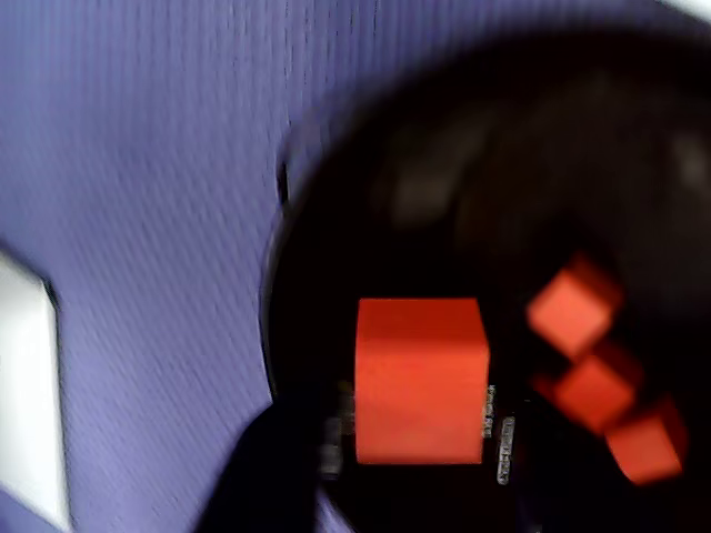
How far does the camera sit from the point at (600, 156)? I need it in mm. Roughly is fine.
210 mm

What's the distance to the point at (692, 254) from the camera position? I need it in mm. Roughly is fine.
205 mm

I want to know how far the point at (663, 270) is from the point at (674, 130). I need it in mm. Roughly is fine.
54 mm

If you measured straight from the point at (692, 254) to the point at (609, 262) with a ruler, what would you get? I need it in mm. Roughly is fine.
34 mm

